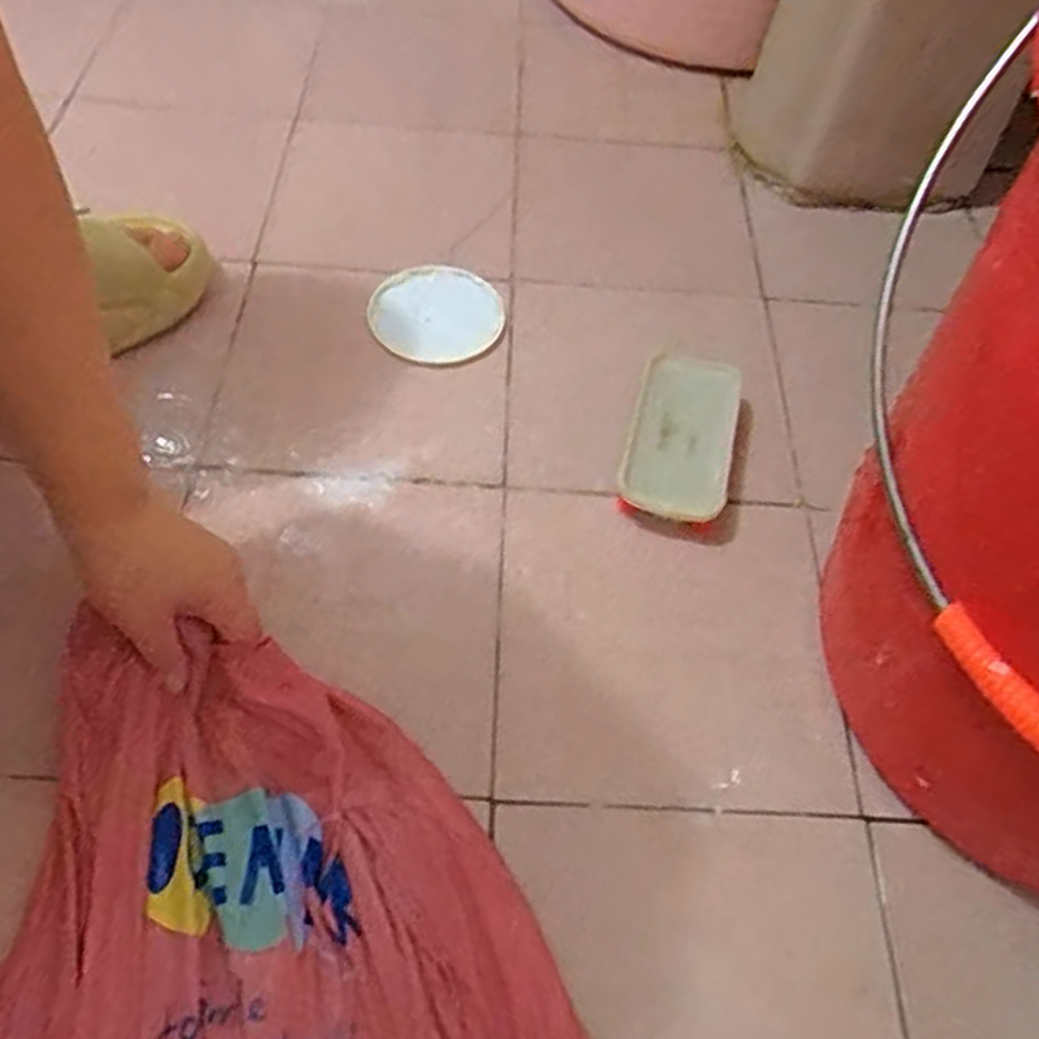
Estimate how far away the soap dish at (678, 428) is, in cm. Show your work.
Opposite edges: (697, 357), (666, 520)
Physical size ≈ 11.3 cm
Size in pixels = √((697 − 666)² + (520 − 357)²) = 166 px
Focal length ≈ 850 px
Depth = focal length × physical size ÷ size in pixels = 850 × 11.3 ÷ 166 = 57.9 cm
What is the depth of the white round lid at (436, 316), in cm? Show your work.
Opposite edges: (366, 316), (505, 316)
Physical size ≈ 10.6 cm
Size in pixels = 505 − 366 = 139 px
Depth = focal length × physical size ÷ size in pixels = 850 × 10.6 ÷ 139 = 64.8 cm
